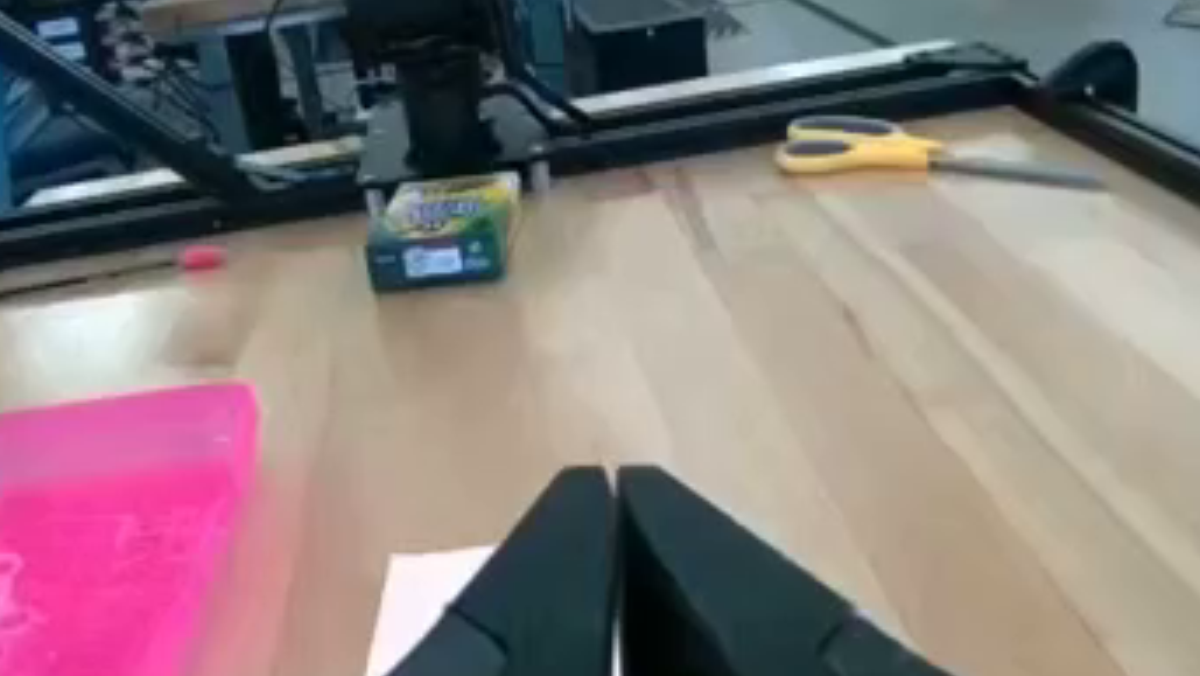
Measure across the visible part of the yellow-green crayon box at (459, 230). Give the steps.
Real span ≈ 7.9 cm
Opposite edges: (369, 240), (515, 224)
Apparent span = √((515 - 369)² + (240 - 224)²) = 147 px
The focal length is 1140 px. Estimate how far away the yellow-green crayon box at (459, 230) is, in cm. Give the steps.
Depth = focal length · real span / apparent span = 1140 · 7.9 / 147 = 61.3 cm
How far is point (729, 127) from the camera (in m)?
0.741
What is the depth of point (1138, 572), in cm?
32.4
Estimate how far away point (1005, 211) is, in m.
0.570
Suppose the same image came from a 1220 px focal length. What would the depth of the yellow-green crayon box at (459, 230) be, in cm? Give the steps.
Depth = focal length · real span / apparent span = 1220 · 7.9 / 147 = 65.6 cm
